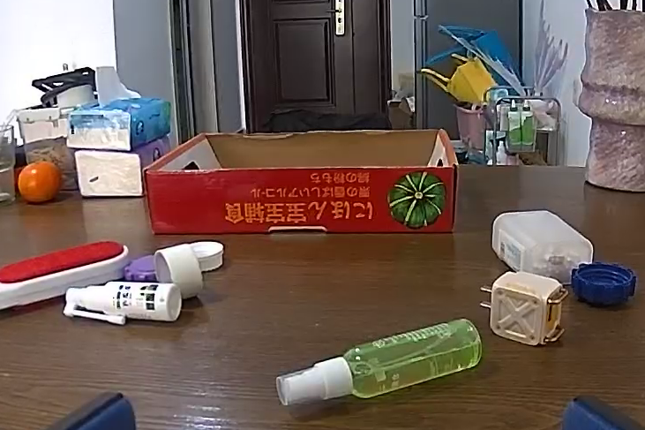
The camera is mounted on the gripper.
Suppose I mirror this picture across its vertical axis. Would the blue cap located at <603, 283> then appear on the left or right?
left
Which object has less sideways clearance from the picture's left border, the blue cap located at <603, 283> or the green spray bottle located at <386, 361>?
the green spray bottle
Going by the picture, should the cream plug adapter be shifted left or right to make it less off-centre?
left
